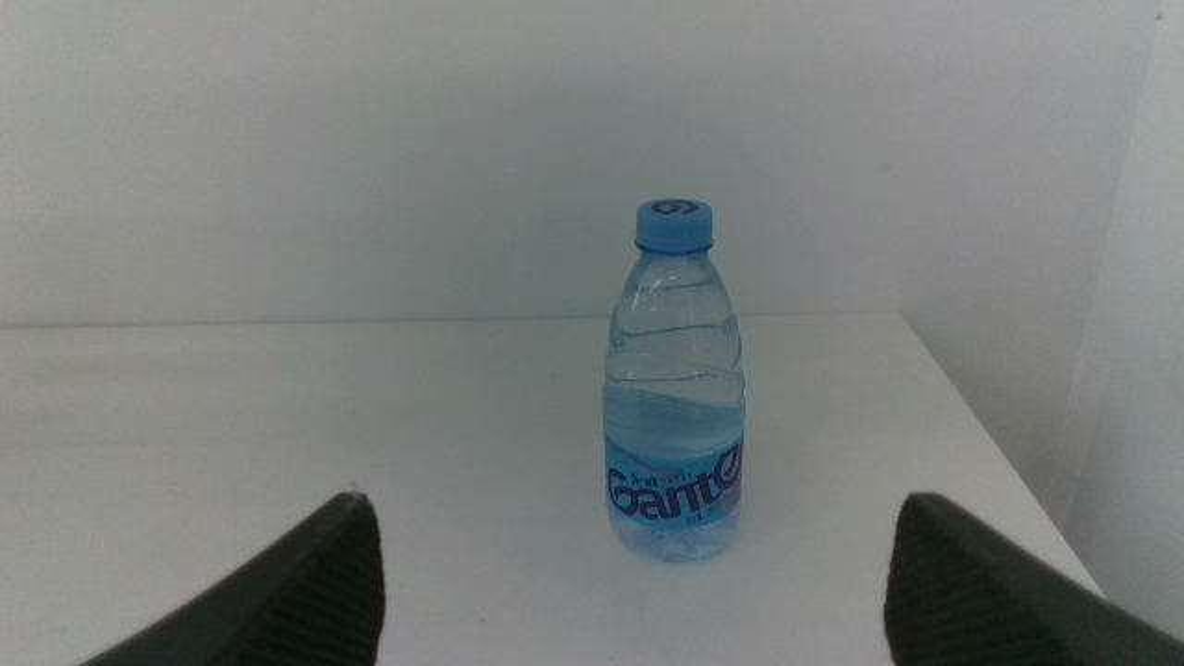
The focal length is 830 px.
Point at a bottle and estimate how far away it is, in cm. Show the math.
Pixel: (672, 359)
Opposite edges: (674, 200), (674, 559)
Size in pixels = 559 - 200 = 359 px
Actual size ≈ 16.3 cm
Distance = focal length × actual size / size in pixels = 830 × 16.3 / 359 = 37.7 cm
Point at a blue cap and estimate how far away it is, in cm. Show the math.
Pixel: (672, 219)
Opposite edges: (637, 226), (711, 226)
Size in pixels = 711 - 637 = 74 px
Actual size ≈ 3.0 cm
Distance = focal length × actual size / size in pixels = 830 × 3.0 / 74 = 33.6 cm
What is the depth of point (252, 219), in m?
0.631
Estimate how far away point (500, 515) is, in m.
0.429
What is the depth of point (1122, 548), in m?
0.579
